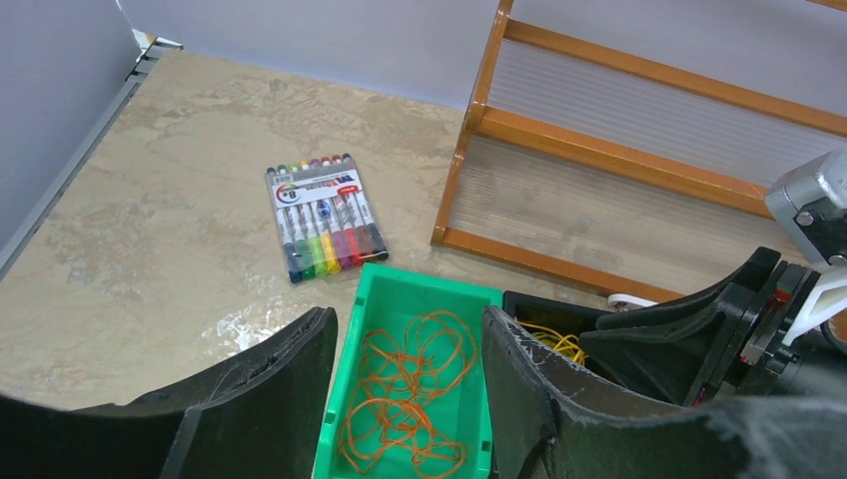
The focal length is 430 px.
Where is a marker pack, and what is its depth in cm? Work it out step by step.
Pixel: (331, 235)
Opposite edges: (278, 226), (368, 204)
Apparent span = sqrt((368 - 278)^2 + (226 - 204)^2) = 93 px
Physical span ≈ 9.6 cm
Distance = focal length * physical span / apparent span = 430 * 9.6 / 93 = 44.4 cm
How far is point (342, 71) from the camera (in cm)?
55.9
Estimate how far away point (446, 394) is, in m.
0.389
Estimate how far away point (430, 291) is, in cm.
36.7
